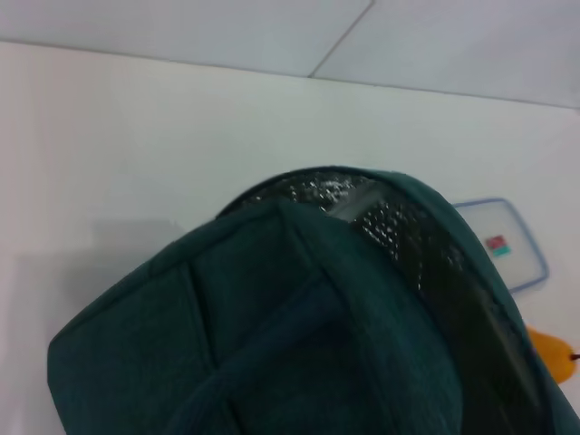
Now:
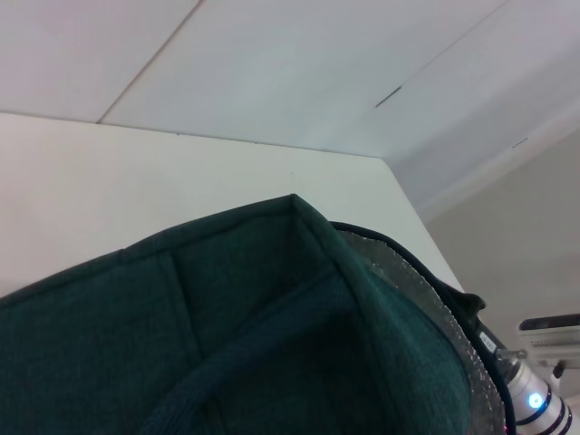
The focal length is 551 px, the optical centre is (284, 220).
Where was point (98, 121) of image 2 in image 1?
[309, 76]
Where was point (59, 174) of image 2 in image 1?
[281, 122]
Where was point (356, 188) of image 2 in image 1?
[548, 139]
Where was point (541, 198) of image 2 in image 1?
out of view
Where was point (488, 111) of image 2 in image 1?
out of view
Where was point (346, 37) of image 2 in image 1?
out of view
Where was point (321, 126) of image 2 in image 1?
[513, 74]
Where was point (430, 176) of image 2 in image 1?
out of view
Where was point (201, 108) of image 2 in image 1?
[398, 59]
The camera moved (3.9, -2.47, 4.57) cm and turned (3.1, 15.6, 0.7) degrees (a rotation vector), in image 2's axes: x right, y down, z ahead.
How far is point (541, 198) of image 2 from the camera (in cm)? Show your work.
In image 1: out of view, so can't triangulate
Depth by eye ≈ 155.7 cm
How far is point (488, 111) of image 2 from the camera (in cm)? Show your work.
In image 1: out of view, so can't triangulate
Depth by eye ≈ 98.0 cm
